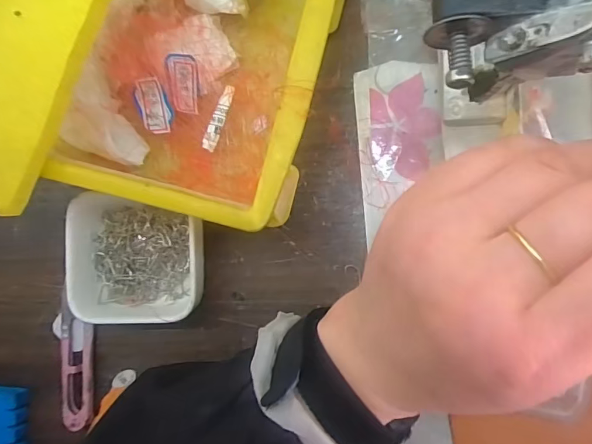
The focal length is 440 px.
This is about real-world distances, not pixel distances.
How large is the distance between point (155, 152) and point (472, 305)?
244 mm

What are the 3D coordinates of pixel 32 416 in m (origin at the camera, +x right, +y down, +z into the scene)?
(-0.173, 0.129, 0.301)

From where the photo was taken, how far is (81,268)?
28.6cm

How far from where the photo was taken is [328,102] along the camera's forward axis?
28.9cm

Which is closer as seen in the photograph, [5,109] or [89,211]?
[5,109]

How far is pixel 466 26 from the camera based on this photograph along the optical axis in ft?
0.50

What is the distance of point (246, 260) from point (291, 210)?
46 mm

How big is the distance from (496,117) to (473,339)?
170mm

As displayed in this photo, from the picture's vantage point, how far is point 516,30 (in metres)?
0.15

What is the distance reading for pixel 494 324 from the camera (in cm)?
11.5

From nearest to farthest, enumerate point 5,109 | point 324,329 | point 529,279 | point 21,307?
point 529,279 < point 324,329 < point 5,109 < point 21,307

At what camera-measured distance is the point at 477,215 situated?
131mm

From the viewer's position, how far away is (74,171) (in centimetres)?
24.3

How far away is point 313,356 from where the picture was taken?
18.9cm

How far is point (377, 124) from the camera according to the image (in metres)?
0.28

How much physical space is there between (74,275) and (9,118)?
0.10 metres

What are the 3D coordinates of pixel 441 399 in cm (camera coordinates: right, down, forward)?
(5.1, 6.2, 15.0)

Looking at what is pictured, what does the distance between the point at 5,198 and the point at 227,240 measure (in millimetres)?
123

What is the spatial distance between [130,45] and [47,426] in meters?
0.26

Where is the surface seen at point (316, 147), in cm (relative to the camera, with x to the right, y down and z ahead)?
(1.4, -4.9, 28.8)

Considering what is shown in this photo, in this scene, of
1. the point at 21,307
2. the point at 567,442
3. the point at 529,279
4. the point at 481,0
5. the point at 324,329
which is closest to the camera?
the point at 529,279

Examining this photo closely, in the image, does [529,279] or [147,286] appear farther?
[147,286]

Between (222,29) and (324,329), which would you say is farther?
(222,29)
